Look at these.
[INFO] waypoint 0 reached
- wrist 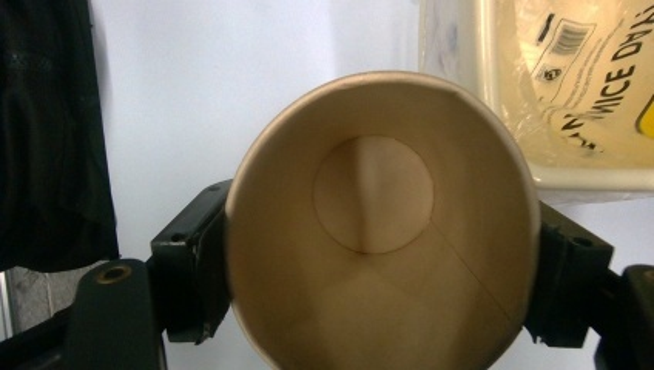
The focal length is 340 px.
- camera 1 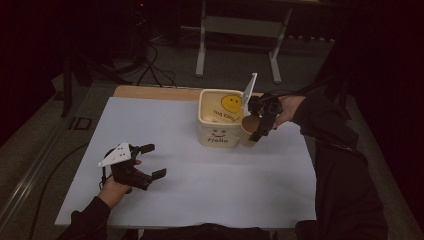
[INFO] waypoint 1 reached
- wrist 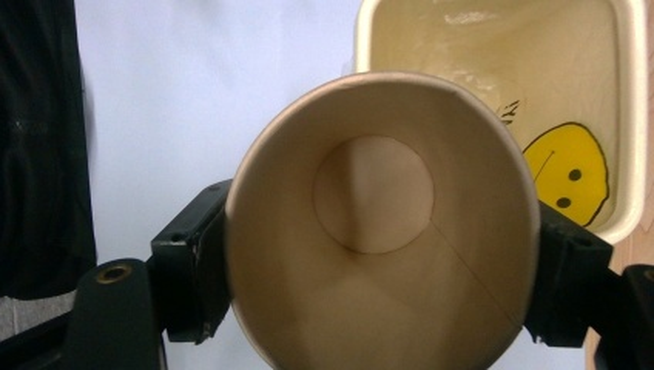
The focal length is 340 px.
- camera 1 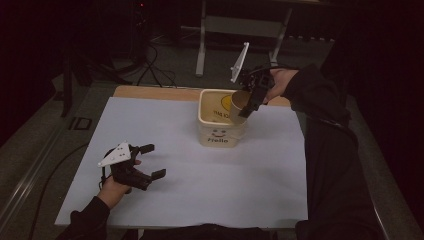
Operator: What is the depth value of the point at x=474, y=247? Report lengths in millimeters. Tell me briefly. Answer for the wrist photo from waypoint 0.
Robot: The camera depth at the point at x=474, y=247 is 90 mm.
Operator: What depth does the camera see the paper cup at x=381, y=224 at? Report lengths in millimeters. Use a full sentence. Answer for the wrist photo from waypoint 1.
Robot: The distance between the camera and the paper cup at x=381, y=224 comes out to 145 mm.
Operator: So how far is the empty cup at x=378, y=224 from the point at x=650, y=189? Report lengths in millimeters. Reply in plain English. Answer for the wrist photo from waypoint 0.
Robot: Straight-line distance, the empty cup at x=378, y=224 to the point at x=650, y=189: 101 mm.
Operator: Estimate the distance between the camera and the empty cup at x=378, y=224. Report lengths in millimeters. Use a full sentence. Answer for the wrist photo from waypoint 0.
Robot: The camera is separated from the empty cup at x=378, y=224 by 145 mm.
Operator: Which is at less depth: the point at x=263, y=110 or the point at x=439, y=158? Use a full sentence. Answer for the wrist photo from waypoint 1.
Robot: Of the two, the point at x=263, y=110 and the point at x=439, y=158, the one nearest the camera is the point at x=439, y=158.
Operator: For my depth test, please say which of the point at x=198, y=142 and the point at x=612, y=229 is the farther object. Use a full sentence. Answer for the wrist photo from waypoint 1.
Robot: Measured from the camera, the farther of the point at x=198, y=142 and the point at x=612, y=229 is the point at x=198, y=142.
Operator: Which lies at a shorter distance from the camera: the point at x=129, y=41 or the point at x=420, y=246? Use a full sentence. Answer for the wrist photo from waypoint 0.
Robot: In the comparison between the point at x=129, y=41 and the point at x=420, y=246, the closer to the camera is the point at x=420, y=246.
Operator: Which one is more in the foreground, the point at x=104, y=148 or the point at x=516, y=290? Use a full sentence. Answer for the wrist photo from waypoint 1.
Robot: In the comparison between the point at x=104, y=148 and the point at x=516, y=290, the closer to the camera is the point at x=516, y=290.
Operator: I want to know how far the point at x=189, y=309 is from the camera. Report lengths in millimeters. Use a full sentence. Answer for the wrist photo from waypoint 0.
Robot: The z-distance from the camera to the point at x=189, y=309 is 67 mm.
